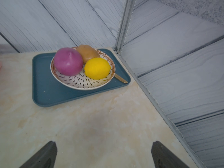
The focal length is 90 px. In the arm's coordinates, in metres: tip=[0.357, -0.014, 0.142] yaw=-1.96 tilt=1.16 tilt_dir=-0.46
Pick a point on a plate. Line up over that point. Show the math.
Plate: at (81, 81)
Spot straight below the gripper: (97, 156)
Gap right in the picture ~ -0.063 m
Gap up in the picture ~ 0.171 m
Picture right, in the arm's axes = (cos(yaw), sin(yaw)) = (cos(-1.96), sin(-1.96)) = (-0.379, -0.925)
Picture up, in the arm's axes = (-sin(yaw), cos(yaw)) = (0.925, -0.379)
Move = gap right * picture right + gap up * picture up = -0.063 * (-0.379, -0.925) + 0.171 * (0.925, -0.379) = (0.182, -0.007) m
New position = tip + move = (0.357, -0.014) + (0.182, -0.007) = (0.539, -0.021) m
Length of the move = sqrt(0.182**2 + (-0.007)**2) = 0.182 m
Lined up already (within 0.02 m)? 0.182 >= 0.02, so no
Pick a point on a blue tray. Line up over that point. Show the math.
Blue tray: at (47, 90)
Spot straight below the gripper: (97, 156)
Gap right in the picture ~ -0.153 m
Gap up in the picture ~ 0.138 m
Picture right, in the arm's axes = (cos(yaw), sin(yaw)) = (cos(-1.96), sin(-1.96)) = (-0.379, -0.925)
Picture up, in the arm's axes = (-sin(yaw), cos(yaw)) = (0.925, -0.379)
Move = gap right * picture right + gap up * picture up = -0.153 * (-0.379, -0.925) + 0.138 * (0.925, -0.379) = (0.186, 0.089) m
New position = tip + move = (0.357, -0.014) + (0.186, 0.089) = (0.543, 0.075) m
Length of the move = sqrt(0.186**2 + 0.089**2) = 0.206 m
Lined up already (within 0.02 m)? 0.206 >= 0.02, so no
